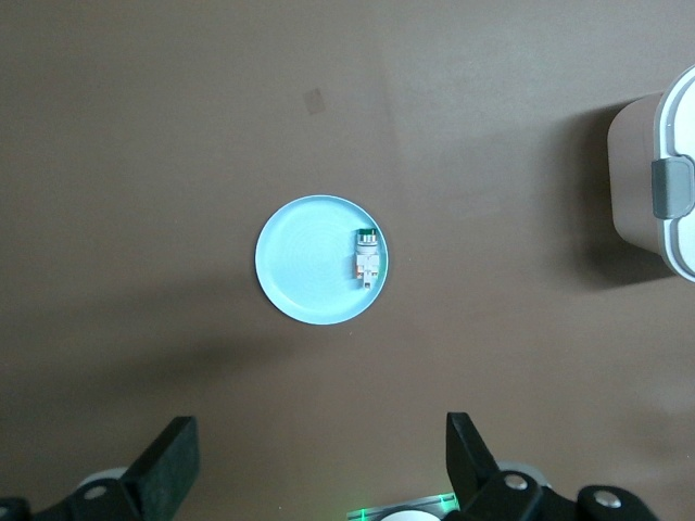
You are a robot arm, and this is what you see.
- The spot at [375, 484] farther than the spot at [58, 77] by (cm)?
- by 13.9 cm
- Please tell me the depth of the spot at [651, 163] as seen from the camera. Give it in cm.
- Around 45.9 cm.
- Which is farther from the spot the photo was taken from, the spot at [257, 190] or the spot at [365, 481]?
- The spot at [365, 481] is deeper.
- Estimate the distance that separates the spot at [515, 351] and the spot at [375, 484]. Give it in cm.
- It comes to 31.5 cm.
- Let me know the depth of the spot at [1, 341]. Give it in cm.
- 62.2 cm.
- What's the distance from my viewpoint to the spot at [515, 351] (cm)?
- 63.8 cm, roughly.
- If you measured straight from the spot at [365, 481] to the spot at [257, 190] with a ruler, what would you get (cm)?
- Straight line: 49.2 cm.
